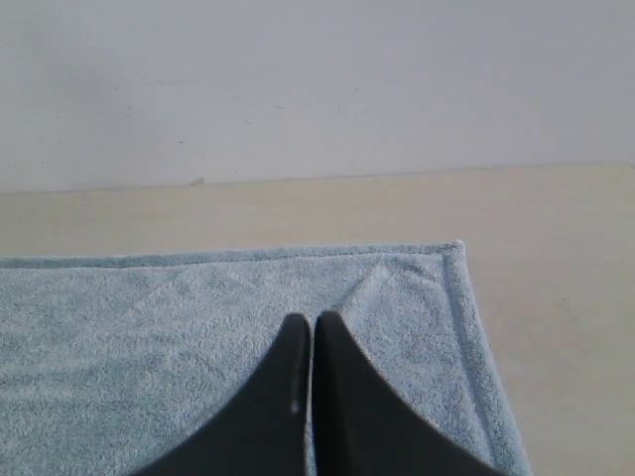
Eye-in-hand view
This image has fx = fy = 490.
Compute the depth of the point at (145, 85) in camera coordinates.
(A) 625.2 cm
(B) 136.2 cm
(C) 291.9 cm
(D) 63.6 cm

(D)

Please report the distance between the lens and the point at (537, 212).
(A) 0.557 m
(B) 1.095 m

(A)

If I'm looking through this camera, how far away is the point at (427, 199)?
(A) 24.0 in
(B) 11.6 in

(A)

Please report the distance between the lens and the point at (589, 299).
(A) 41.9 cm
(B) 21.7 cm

(A)

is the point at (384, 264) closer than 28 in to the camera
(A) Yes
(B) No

(A)

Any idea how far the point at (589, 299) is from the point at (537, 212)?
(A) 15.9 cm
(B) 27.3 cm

(A)

